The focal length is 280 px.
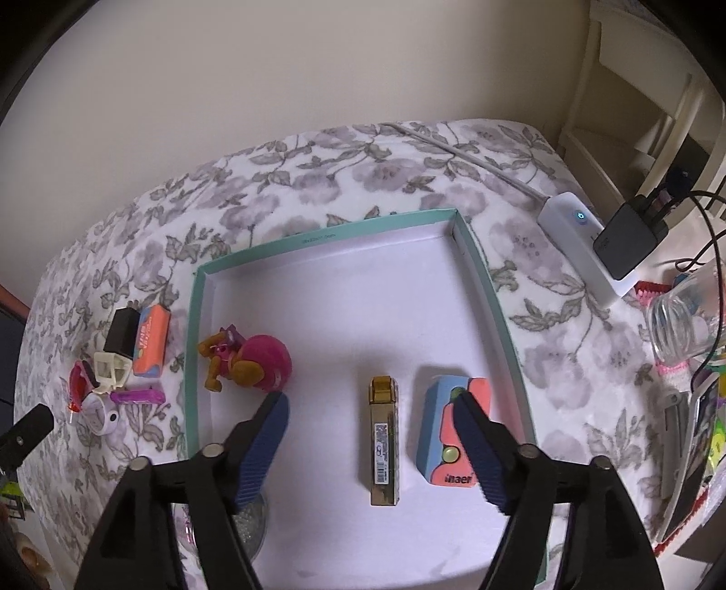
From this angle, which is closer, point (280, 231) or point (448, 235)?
point (448, 235)

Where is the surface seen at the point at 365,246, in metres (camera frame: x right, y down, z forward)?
(-0.002, -0.062, 0.232)

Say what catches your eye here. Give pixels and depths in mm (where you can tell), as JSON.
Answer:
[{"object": "clear jar", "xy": [681, 313]}, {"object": "glass jar", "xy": [250, 513]}, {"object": "gold bar", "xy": [385, 440], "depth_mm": 154}, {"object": "teal-rimmed white tray", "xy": [495, 291]}, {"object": "white power strip", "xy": [586, 245], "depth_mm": 187}]

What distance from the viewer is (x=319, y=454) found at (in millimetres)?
174

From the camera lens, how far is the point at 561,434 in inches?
6.28

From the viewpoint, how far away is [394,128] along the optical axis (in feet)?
1.018

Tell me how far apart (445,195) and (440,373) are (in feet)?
0.579

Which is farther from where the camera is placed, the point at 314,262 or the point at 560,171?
the point at 560,171

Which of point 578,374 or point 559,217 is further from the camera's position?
point 559,217

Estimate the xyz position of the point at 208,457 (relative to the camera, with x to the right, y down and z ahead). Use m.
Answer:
(-0.047, 0.040, 0.065)

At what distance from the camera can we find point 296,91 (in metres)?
0.281

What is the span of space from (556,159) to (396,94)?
24.2cm

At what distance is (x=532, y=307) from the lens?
20.1 centimetres

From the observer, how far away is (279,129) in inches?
12.79

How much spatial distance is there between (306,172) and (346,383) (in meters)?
0.244

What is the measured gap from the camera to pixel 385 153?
0.288 meters

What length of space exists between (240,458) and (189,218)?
0.336 m

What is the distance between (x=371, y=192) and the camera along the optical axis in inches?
10.36
